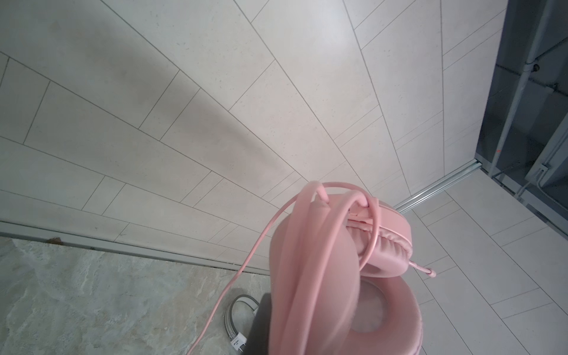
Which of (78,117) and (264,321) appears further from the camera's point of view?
(78,117)

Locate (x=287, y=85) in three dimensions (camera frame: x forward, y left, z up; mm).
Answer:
(370, -24, 180)

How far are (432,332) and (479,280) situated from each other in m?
0.23

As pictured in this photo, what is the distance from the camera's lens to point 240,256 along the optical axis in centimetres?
83.2

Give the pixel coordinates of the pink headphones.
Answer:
[322, 261]

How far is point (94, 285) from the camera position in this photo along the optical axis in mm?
447

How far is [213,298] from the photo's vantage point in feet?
2.18

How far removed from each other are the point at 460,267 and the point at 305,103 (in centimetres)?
78.7

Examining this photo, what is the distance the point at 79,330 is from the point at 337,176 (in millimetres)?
687

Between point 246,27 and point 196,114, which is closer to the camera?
point 246,27

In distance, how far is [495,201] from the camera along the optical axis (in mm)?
701

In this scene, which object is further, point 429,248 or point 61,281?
point 429,248

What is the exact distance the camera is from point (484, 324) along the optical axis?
2.041 feet

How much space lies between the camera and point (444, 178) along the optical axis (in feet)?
2.58

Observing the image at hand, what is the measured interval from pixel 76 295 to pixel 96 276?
0.157 feet

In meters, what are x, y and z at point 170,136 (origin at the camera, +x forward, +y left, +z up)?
(0.383, 0.201, 0.094)

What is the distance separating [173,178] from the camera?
455mm

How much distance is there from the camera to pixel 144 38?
27.5 cm
